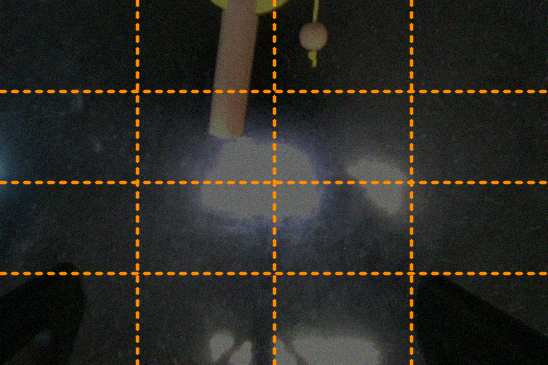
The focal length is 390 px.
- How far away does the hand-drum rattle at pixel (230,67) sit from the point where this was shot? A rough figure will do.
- around 15 cm
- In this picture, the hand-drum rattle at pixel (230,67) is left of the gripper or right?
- left
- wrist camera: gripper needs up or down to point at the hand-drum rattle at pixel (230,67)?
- up
